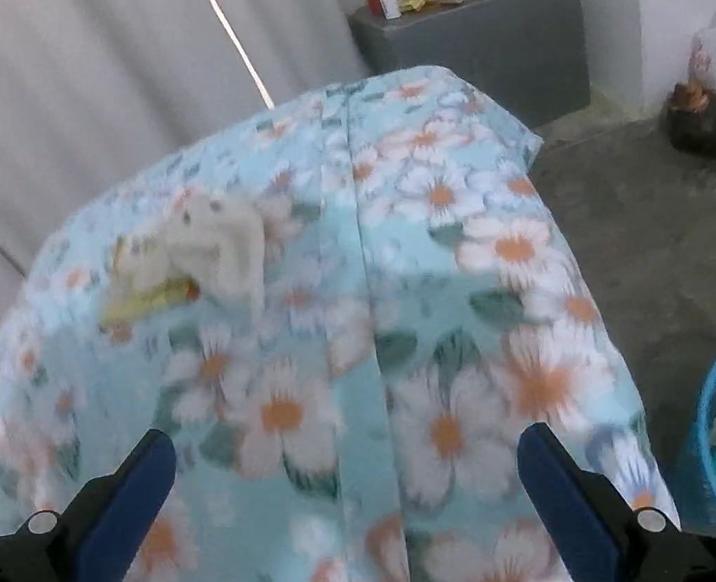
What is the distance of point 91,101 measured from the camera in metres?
0.941

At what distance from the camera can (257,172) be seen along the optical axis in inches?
14.54

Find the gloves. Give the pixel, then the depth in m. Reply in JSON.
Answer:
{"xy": [215, 245], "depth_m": 0.266}

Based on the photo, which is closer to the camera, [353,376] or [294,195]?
[353,376]

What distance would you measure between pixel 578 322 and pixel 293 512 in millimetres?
164

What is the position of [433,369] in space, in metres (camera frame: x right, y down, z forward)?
(0.037, 0.038, 0.205)

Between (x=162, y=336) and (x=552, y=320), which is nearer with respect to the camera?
(x=552, y=320)

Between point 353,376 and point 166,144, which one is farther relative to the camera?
point 166,144

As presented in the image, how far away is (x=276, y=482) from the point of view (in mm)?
184

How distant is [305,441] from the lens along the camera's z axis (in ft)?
0.631

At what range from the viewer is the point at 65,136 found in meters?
0.976

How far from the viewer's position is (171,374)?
0.807 feet

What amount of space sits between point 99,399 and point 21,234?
128.6 centimetres

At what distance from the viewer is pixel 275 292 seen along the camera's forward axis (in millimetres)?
261

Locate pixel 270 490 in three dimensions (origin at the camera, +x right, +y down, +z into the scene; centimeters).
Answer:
(-4.1, 9.3, 18.2)

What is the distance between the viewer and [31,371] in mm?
319

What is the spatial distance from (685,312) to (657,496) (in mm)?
689

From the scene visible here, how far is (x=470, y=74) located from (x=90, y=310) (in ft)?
3.063
